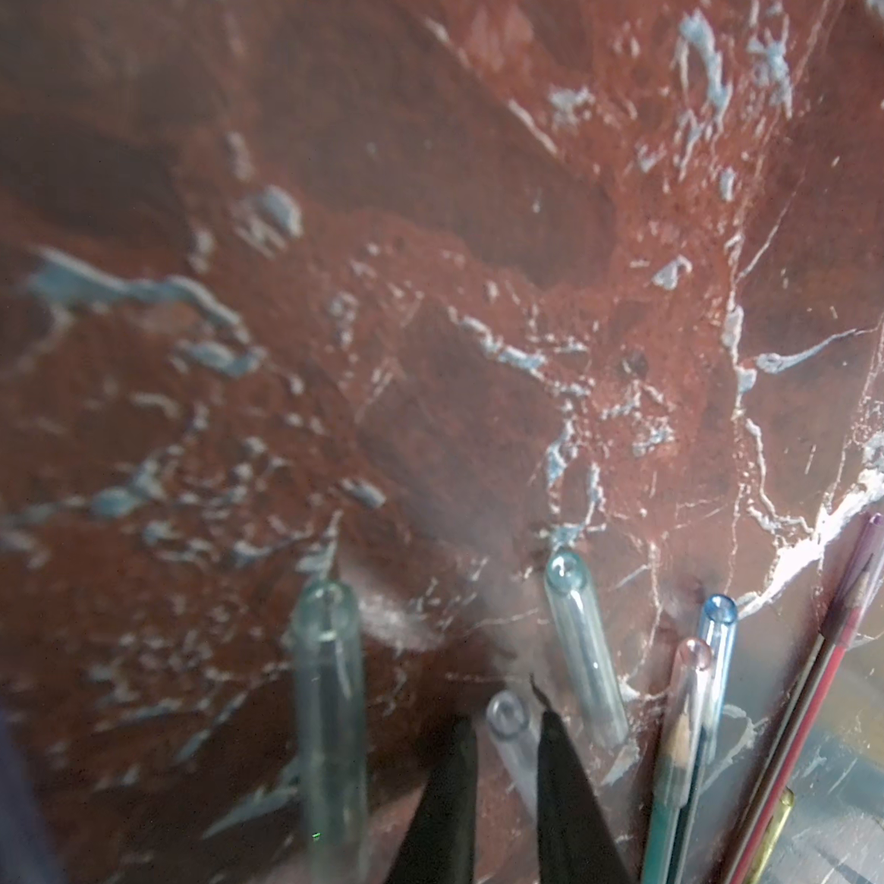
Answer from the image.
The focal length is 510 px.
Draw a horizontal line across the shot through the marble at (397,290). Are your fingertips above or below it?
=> below
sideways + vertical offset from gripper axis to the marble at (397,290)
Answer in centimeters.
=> 1.4 centimeters left; 7.5 centimeters up
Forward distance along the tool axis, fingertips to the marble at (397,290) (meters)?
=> 0.006 meters
